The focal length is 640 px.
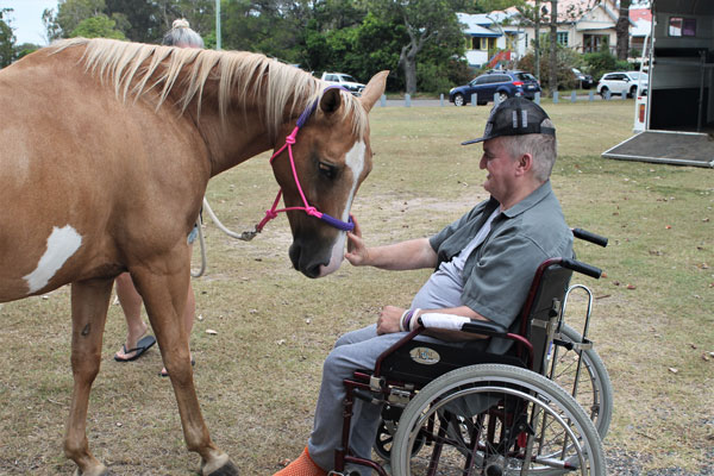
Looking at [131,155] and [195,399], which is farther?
[195,399]

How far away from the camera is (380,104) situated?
2838 cm

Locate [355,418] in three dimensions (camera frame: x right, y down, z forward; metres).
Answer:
(-0.01, 0.71, 2.50)

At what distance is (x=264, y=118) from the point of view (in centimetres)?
270

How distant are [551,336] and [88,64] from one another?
80.4 inches

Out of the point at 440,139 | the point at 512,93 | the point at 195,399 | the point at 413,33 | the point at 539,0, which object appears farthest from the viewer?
the point at 413,33

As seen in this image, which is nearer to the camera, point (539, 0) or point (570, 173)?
point (570, 173)

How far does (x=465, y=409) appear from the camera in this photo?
2314 mm

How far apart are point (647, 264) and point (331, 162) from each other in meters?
4.27

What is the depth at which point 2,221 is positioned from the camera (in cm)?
214

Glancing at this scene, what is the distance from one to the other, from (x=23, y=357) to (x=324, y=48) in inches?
1713

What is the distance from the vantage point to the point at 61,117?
2.29 m

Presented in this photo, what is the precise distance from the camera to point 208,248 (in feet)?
21.0

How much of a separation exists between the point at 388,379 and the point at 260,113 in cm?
122

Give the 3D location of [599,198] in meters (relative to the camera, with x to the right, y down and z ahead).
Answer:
(3.26, -0.54, 8.58)

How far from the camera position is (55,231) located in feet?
7.44

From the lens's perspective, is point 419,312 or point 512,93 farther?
point 512,93

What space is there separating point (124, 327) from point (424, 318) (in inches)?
117

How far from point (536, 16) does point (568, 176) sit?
27.7 metres

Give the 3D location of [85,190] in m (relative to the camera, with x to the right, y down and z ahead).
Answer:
(-0.98, -0.17, 2.29)

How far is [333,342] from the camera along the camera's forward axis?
13.8 ft

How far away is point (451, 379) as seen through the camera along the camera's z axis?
2209mm

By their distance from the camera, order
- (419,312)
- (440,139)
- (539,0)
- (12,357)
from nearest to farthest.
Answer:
(419,312)
(12,357)
(440,139)
(539,0)
